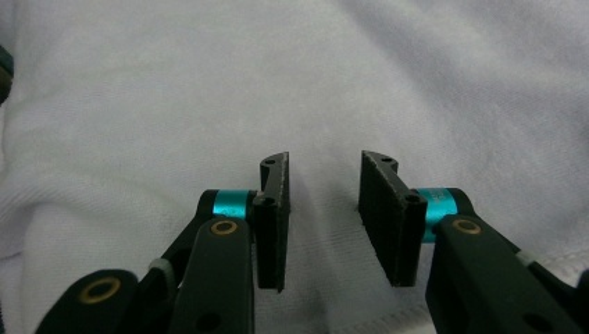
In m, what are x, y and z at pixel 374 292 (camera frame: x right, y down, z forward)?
(0.033, 0.052, 0.123)

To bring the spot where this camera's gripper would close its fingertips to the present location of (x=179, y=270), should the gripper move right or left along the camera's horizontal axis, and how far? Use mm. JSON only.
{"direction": "left", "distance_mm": 36}

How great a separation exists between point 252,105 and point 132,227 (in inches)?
3.72

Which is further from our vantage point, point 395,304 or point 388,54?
point 388,54

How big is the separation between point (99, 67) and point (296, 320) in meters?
0.20

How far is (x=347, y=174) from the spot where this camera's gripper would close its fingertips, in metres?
0.05

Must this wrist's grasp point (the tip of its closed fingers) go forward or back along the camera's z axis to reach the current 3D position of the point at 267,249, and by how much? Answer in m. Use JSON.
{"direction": "back", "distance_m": 0.033}

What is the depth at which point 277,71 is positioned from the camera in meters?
0.19

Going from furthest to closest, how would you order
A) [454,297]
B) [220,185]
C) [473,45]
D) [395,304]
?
[473,45], [220,185], [395,304], [454,297]

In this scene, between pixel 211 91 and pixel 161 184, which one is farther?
pixel 211 91

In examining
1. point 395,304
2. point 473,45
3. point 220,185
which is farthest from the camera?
point 473,45

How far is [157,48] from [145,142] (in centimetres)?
7.8

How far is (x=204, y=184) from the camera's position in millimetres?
161

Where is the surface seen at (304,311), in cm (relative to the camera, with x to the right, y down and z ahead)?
(0.5, 6.5, 13.5)

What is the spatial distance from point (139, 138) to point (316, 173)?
10.5 cm

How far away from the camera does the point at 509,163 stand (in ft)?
0.50

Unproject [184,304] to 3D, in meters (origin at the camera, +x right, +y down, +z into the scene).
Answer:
(-0.018, 0.023, 0.050)

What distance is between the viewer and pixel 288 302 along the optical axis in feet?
0.45

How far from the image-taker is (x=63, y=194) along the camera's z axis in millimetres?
157

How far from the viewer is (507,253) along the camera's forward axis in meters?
0.06

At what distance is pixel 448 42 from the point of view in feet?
0.60

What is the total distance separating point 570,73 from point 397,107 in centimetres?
9.5

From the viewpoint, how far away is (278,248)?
7.9cm

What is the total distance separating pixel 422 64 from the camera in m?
0.18

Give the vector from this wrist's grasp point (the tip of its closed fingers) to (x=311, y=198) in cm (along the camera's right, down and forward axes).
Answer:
(0.0, 1.0, 4.2)

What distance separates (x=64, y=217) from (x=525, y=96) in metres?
0.25

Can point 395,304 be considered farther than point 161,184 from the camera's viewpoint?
No
